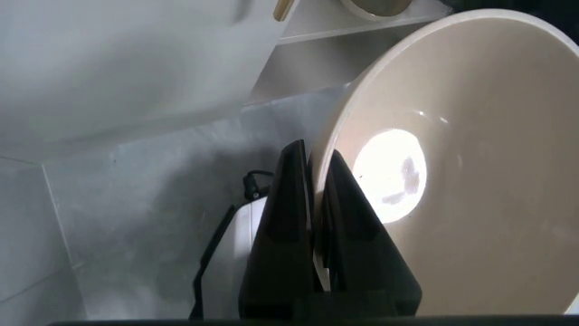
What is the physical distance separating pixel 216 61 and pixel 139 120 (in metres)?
0.21

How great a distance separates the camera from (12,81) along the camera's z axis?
231 mm

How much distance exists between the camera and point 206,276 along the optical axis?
0.52 meters

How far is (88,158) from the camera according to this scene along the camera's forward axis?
25.62 inches

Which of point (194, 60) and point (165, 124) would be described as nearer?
point (194, 60)

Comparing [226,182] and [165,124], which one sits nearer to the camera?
[165,124]

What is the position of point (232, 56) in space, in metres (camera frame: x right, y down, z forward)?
(-0.063, -0.121, 0.323)

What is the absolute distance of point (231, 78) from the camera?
15.41 inches

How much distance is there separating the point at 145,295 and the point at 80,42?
0.64 metres

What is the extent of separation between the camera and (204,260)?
0.54m

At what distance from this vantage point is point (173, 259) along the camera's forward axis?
708 millimetres

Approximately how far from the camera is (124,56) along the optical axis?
24.9 centimetres

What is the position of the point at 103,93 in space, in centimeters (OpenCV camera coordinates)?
(-19.9, -7.8, 31.2)

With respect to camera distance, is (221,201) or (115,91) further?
(221,201)

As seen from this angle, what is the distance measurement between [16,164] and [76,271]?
0.28 m

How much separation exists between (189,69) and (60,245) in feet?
1.81

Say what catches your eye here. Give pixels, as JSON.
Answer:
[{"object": "large bowl", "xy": [453, 208]}]

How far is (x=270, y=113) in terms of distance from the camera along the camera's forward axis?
813 mm
